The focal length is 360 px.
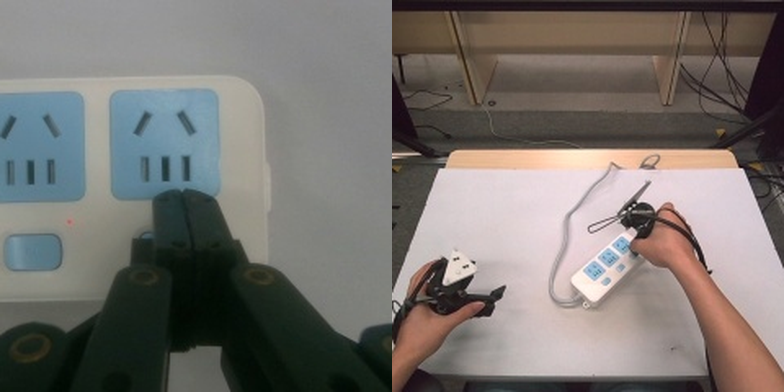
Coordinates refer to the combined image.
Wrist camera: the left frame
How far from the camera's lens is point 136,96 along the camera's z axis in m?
0.110

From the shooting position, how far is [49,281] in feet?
0.347

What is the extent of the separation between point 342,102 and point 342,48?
0.022 meters

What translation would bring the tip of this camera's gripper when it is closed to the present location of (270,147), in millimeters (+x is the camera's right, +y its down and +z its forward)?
(35, -26, 34)

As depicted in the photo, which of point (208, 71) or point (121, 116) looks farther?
point (208, 71)

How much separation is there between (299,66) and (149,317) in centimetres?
12.5

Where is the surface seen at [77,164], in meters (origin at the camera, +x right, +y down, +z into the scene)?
(-0.037, -0.010, 0.107)

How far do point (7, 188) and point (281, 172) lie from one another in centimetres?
10.2

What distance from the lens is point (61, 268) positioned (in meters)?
0.106

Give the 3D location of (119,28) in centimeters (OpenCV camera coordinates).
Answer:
(-3.0, -6.7, 13.9)

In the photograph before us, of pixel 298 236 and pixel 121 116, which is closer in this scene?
pixel 121 116

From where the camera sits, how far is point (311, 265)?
0.148 metres

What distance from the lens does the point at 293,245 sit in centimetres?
14.7

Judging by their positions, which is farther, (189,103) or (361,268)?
(361,268)

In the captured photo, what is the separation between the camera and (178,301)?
7.8cm

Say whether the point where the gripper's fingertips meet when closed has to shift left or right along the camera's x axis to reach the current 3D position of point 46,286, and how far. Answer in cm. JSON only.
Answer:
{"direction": "left", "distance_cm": 4.0}

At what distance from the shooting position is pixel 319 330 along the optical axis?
0.060m

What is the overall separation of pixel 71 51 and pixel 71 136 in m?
0.051

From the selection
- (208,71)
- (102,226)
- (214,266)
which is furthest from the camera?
(208,71)

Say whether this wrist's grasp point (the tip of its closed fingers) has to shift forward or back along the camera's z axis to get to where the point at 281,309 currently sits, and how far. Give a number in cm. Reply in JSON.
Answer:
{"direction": "back", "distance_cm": 4.8}

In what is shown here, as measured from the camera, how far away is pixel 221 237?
0.263 ft

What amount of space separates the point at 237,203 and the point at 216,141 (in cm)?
2.1

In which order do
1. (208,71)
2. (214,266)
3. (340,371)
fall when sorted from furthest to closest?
(208,71)
(214,266)
(340,371)

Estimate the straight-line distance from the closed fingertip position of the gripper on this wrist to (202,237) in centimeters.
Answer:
3.4

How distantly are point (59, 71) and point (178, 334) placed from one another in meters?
0.111

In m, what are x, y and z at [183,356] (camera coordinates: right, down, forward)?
(-0.005, 0.063, 0.139)

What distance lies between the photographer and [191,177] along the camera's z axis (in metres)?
0.112
